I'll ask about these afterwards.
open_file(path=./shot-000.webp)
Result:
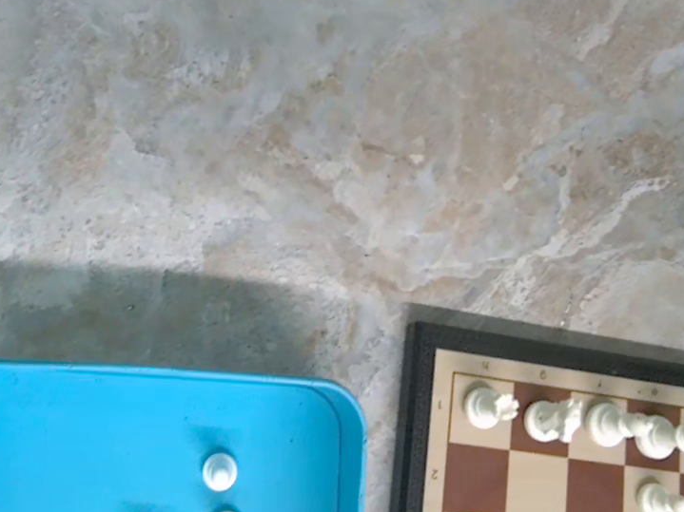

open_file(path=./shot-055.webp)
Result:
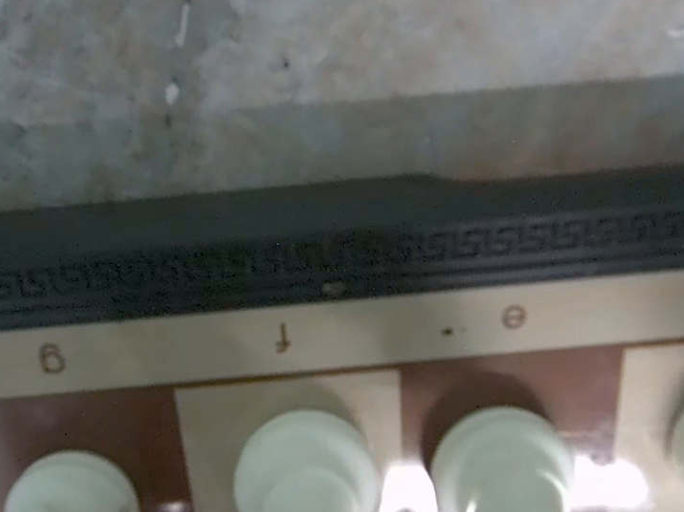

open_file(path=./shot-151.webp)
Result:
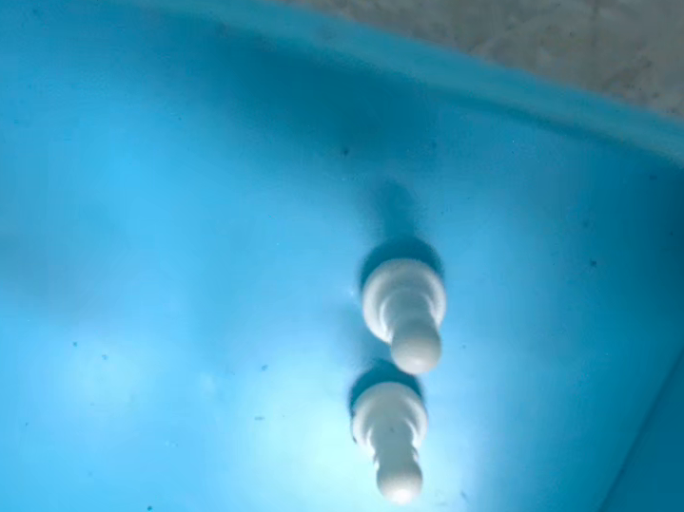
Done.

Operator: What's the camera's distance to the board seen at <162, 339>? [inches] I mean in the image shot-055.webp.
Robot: Around 3.3 inches.
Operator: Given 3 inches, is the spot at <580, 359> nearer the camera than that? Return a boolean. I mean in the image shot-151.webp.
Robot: False
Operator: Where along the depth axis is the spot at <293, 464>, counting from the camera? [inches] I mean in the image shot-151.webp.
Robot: Around 5.3 inches.
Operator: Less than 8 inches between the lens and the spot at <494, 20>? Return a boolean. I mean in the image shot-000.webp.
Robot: False
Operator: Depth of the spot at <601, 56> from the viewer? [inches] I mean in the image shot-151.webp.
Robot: Around 4.5 inches.
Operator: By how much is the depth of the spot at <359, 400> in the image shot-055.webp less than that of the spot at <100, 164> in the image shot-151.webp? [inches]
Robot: 1.0 inches.
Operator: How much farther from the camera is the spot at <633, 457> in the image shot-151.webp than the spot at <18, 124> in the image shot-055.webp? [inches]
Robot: 1.7 inches.
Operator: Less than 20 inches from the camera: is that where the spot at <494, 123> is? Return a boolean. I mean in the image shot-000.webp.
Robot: True
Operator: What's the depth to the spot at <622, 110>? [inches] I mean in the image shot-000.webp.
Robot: Around 15.2 inches.
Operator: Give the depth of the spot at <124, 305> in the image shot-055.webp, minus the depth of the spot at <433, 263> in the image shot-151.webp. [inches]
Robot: -1.6 inches.
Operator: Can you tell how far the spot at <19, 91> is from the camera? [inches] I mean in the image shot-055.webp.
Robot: Around 3.5 inches.
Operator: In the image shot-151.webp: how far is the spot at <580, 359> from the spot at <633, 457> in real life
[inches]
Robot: Around 1.0 inches.
